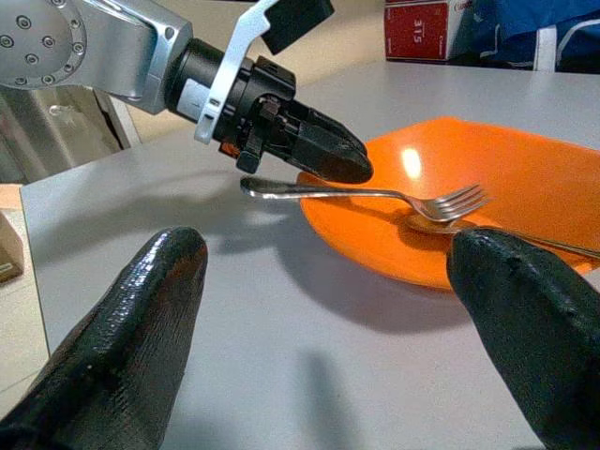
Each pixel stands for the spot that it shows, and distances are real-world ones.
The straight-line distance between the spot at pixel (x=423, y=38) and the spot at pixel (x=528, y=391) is eighty-one centimetres.
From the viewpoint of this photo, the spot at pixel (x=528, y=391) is seven centimetres away.
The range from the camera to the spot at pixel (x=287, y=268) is twenty-eight centimetres.
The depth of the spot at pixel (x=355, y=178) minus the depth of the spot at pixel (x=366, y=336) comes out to four centimetres.
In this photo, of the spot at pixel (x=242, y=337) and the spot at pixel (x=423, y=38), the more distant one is the spot at pixel (x=423, y=38).
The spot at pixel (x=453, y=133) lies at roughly thirty centimetres from the camera.
